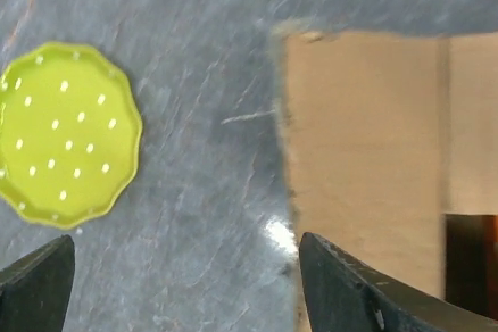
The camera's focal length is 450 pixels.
If someone dragged the box located at <409, 131> to the green plate located at <61, 130>, would that drag bring the object closer to the camera or farther from it?
a: closer
b: farther
=> b: farther
Quick one: in the image, is the green plate located at <61, 130> right of the box located at <409, 131> or left of it?
a: right
b: left
=> b: left
